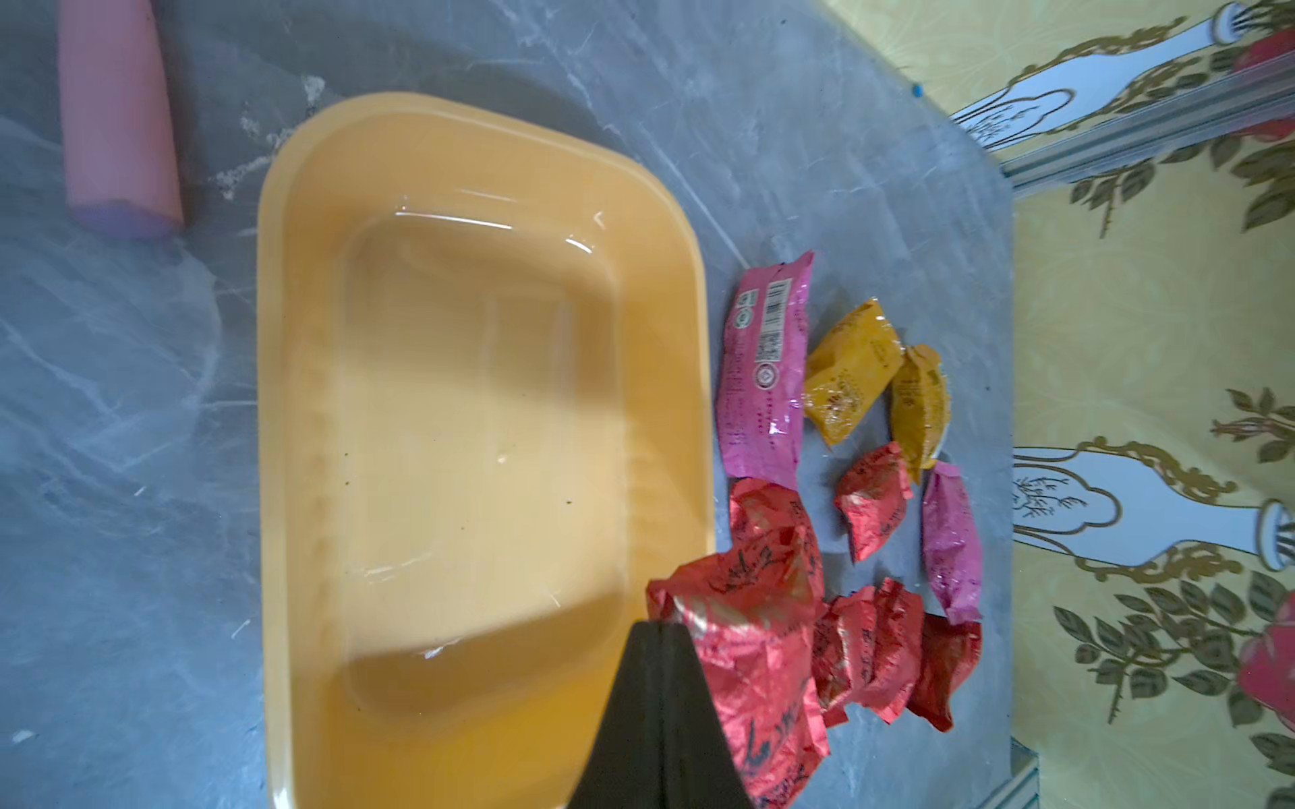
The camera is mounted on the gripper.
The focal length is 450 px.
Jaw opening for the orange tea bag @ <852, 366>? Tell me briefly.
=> For the orange tea bag @ <852, 366>, the width is 0.061 metres.
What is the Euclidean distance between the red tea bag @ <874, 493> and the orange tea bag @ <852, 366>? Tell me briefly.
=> The distance from the red tea bag @ <874, 493> to the orange tea bag @ <852, 366> is 0.097 metres.
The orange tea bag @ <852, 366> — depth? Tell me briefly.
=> The depth of the orange tea bag @ <852, 366> is 0.339 metres.
